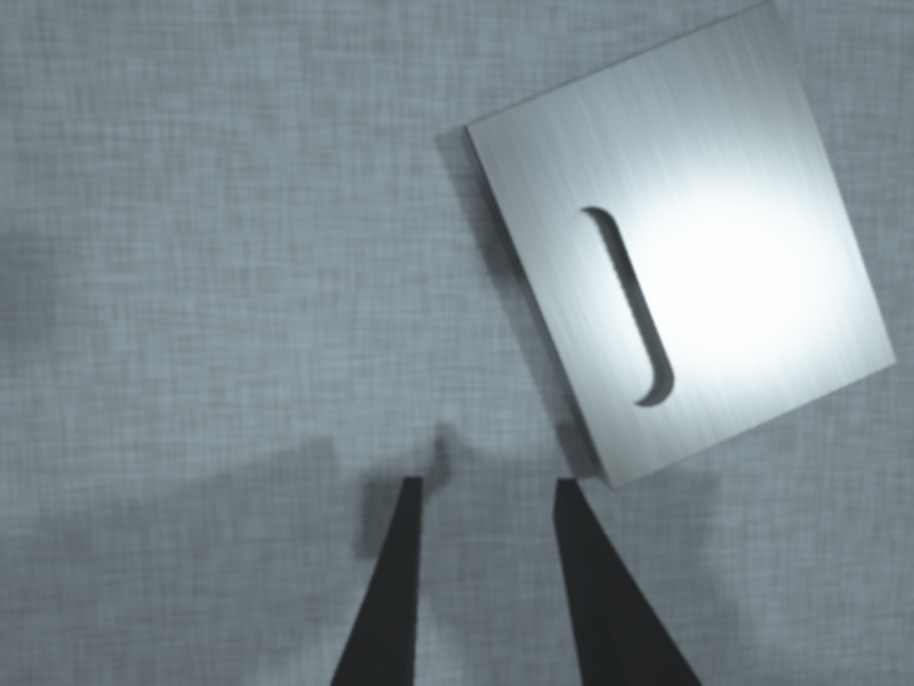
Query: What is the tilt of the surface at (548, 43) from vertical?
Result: 90 degrees
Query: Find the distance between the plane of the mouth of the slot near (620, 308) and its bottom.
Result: 0.6 cm
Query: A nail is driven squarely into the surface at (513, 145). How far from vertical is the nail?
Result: 0 degrees
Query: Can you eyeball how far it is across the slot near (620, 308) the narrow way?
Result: 1.5 cm
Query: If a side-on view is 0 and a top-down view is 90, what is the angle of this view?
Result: 83 degrees
